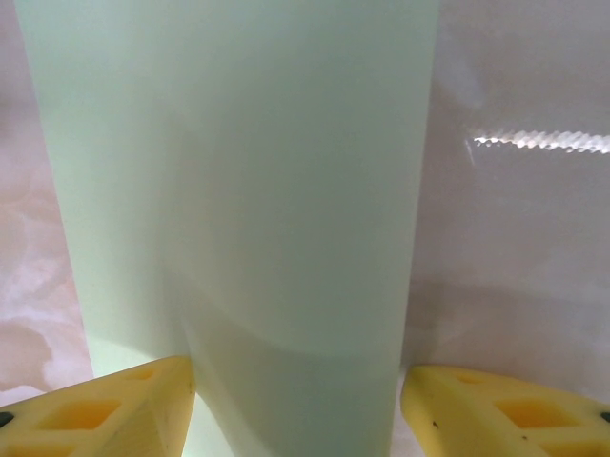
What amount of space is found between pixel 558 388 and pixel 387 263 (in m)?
0.044

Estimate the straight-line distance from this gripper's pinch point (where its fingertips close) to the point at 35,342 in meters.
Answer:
0.074

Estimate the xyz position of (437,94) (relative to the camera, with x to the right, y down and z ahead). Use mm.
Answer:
(21, -22, 60)

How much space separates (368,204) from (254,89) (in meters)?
0.027

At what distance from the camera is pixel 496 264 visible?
6.9 centimetres

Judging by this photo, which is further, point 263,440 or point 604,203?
point 263,440

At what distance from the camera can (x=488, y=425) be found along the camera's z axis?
0.060 meters

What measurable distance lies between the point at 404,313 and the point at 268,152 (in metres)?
0.041

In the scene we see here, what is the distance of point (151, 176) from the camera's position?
72 millimetres

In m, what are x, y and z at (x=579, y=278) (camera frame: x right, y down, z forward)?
(0.049, 0.008, 0.067)

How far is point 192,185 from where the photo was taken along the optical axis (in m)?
0.071

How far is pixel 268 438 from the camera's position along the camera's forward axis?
0.089 m

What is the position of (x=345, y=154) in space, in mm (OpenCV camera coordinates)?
(7, -13, 64)

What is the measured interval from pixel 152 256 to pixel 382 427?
0.206ft

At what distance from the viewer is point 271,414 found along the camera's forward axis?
86 millimetres

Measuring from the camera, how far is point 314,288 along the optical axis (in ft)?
0.241

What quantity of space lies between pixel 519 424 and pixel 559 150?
2.11 inches

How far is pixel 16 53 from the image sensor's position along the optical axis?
0.072 metres

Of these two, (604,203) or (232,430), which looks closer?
(604,203)

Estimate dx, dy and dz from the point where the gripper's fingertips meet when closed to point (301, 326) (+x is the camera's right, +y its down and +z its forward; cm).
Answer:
(-0.1, -1.6, -1.7)

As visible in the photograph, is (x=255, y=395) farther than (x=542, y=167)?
Yes

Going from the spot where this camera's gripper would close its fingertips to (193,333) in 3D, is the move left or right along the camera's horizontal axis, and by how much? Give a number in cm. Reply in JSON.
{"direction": "left", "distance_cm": 2.5}

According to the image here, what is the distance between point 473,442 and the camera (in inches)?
2.55
